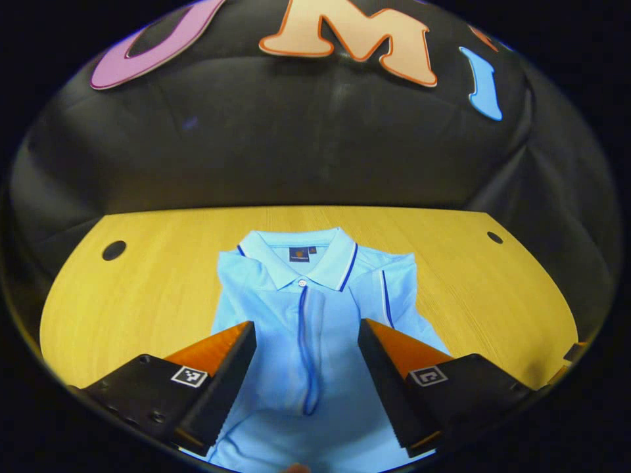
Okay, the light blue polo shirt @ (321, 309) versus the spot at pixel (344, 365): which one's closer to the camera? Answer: The spot at pixel (344, 365).
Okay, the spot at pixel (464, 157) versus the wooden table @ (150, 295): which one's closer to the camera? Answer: The wooden table @ (150, 295).
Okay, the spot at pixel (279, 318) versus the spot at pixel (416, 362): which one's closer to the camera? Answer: The spot at pixel (416, 362).
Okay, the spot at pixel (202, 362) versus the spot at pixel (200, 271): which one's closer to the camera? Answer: The spot at pixel (202, 362).
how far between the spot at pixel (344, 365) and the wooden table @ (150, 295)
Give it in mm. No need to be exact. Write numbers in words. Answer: Two hundred thirty-six millimetres.
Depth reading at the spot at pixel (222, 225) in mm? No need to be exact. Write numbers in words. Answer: Three hundred twenty millimetres.
